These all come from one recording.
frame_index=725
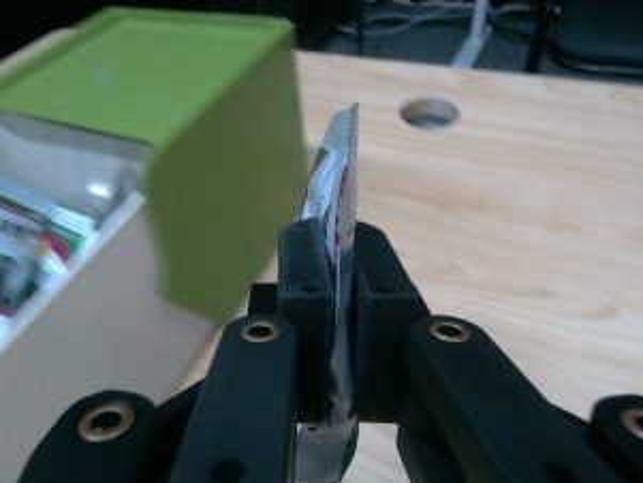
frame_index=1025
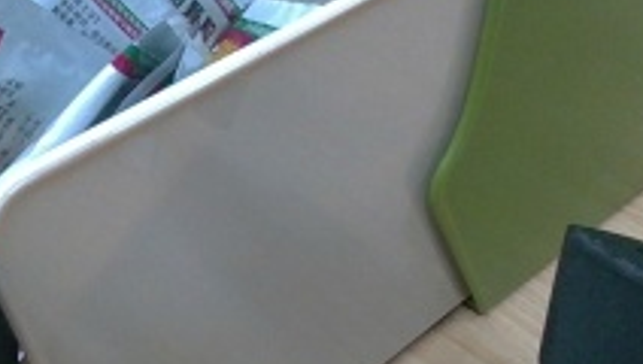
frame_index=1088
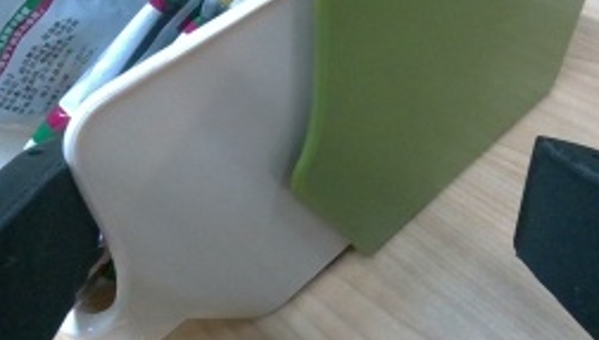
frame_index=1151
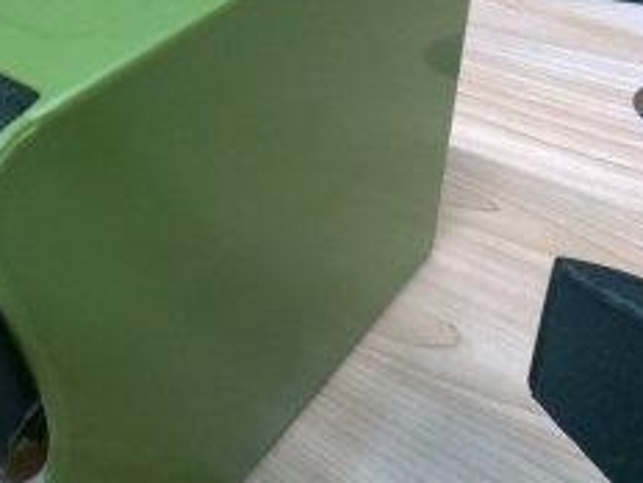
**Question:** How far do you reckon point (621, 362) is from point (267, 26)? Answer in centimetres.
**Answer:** 6.9 cm

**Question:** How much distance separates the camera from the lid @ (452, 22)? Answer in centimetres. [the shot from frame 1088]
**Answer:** 13.3 cm

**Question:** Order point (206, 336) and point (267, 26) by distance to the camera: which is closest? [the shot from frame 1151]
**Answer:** Point (267, 26)

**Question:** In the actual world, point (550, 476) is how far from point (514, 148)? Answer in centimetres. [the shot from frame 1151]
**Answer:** 14.3 cm

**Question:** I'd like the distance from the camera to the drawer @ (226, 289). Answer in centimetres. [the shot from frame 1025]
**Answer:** 10.1 cm

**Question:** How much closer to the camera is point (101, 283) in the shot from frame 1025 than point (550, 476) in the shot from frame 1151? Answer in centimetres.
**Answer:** 8.5 cm

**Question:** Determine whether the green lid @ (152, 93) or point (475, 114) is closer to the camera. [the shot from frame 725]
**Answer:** The green lid @ (152, 93)

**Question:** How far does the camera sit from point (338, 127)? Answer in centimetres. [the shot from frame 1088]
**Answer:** 12.1 cm

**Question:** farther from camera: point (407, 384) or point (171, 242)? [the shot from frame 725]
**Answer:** Point (171, 242)

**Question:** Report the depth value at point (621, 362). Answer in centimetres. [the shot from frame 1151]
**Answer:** 8.4 cm

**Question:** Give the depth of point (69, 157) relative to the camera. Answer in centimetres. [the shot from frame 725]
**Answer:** 23.0 cm

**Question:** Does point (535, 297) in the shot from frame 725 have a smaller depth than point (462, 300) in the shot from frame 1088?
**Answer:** Nope

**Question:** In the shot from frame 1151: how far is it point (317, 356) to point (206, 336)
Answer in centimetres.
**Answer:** 6.0 cm

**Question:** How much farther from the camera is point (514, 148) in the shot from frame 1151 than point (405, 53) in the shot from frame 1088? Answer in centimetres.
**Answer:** 14.4 cm

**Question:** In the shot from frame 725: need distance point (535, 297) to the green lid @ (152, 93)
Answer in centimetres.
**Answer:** 23.0 cm

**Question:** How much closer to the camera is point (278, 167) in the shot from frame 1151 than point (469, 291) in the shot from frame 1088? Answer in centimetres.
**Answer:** 6.0 cm

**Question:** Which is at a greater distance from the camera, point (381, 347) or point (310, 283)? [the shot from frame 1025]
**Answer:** Point (381, 347)

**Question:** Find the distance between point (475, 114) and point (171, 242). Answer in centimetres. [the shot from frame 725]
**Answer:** 30.0 cm

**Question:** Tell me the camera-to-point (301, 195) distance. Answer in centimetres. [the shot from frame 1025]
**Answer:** 10.2 cm

